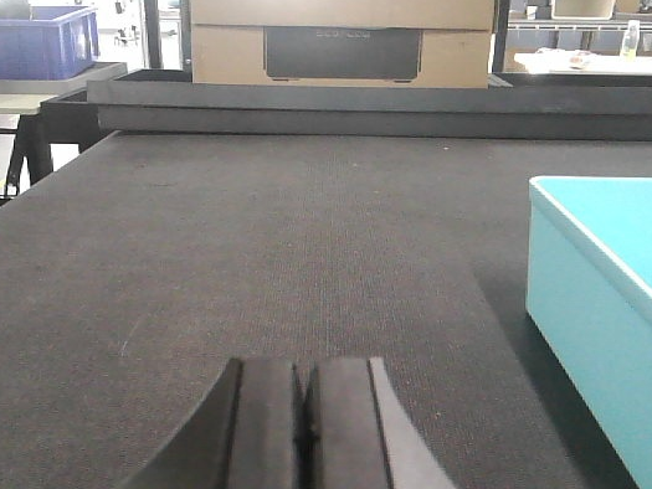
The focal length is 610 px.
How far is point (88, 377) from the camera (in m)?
0.38
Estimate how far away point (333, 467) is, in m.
0.08
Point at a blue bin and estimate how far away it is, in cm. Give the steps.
Position in the image: (51, 46)
Endpoints: (20, 20), (20, 78)
Size in pixels = 78 - 20 = 58 px
Real size ≈ 13.4 cm
Depth = focal length * real size / size in pixels = 610 * 13.4 / 58 = 140.9 cm
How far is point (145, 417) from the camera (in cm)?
34.2
